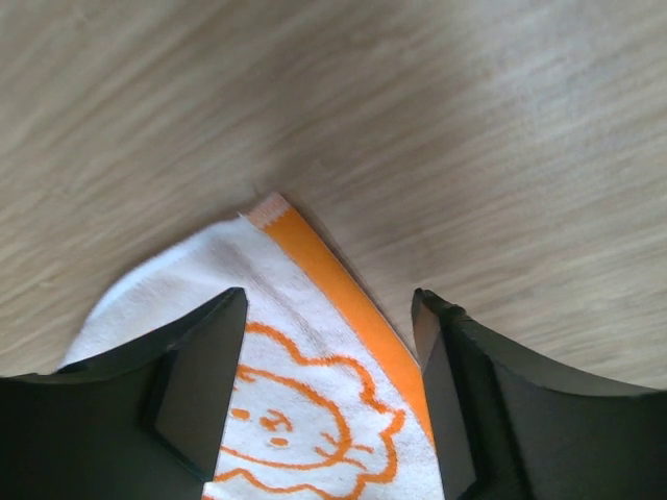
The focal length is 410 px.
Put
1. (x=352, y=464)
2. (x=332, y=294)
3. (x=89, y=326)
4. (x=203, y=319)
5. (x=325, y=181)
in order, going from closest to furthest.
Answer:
(x=203, y=319)
(x=325, y=181)
(x=332, y=294)
(x=89, y=326)
(x=352, y=464)

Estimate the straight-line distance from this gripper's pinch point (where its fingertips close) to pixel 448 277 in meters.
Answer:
0.048

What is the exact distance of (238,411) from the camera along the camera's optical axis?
229 mm

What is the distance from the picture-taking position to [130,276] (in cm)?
17.2

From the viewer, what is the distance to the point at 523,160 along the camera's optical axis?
0.419 feet

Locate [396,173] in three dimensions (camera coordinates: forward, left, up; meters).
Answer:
(0.134, -0.020, 0.025)

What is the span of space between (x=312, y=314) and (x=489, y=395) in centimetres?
10.3

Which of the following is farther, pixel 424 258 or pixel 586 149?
pixel 424 258

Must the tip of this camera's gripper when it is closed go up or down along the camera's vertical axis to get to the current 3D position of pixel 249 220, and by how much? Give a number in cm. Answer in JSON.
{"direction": "up", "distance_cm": 2.9}

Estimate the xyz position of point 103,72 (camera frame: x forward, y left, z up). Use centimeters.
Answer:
(12.4, 7.1, 5.4)

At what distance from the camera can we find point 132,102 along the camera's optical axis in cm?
12.9

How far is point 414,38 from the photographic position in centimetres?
11.0

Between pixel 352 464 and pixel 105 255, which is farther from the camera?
pixel 352 464

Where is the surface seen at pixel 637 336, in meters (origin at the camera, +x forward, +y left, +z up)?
(0.167, -0.125, -0.036)

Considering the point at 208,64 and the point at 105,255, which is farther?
the point at 105,255

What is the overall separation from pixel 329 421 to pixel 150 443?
0.540 feet

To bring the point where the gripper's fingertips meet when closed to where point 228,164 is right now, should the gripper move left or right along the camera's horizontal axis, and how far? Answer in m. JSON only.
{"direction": "left", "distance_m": 0.033}

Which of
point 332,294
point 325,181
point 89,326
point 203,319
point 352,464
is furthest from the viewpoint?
point 352,464

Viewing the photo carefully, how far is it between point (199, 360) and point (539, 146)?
115mm

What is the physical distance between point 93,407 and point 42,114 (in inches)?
4.74

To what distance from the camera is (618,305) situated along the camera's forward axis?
6.24 inches

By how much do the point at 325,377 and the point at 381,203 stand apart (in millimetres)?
100

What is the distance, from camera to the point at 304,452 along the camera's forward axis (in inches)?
9.82

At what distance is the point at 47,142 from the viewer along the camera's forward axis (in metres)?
0.140

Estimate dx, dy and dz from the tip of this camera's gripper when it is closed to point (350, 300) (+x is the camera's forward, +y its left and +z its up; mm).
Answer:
(18, -9, -3)

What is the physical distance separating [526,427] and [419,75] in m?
0.094

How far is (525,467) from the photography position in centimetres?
6.5
